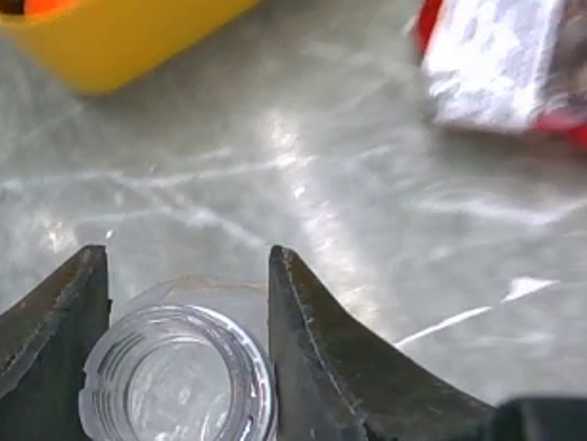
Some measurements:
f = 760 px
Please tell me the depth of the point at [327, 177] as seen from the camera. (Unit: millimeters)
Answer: Approximately 460 millimeters.
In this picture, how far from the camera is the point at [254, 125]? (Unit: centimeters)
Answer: 47.5 centimeters.
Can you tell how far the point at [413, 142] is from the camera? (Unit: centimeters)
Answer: About 46.2 centimeters.
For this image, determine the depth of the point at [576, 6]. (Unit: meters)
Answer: Around 0.416 meters.
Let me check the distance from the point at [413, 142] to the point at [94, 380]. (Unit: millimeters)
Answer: About 355 millimeters apart.
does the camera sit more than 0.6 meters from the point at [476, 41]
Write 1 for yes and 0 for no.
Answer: 0
